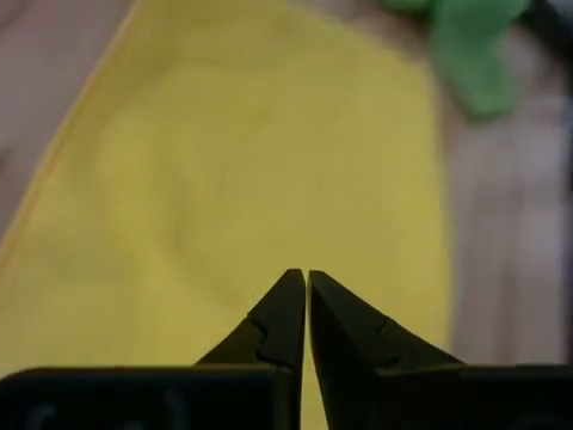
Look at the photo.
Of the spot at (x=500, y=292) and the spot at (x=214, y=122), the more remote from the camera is the spot at (x=500, y=292).
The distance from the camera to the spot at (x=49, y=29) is 20.2 centimetres.
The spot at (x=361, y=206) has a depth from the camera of 27.9 centimetres.
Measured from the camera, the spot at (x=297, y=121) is 27.2 centimetres away.
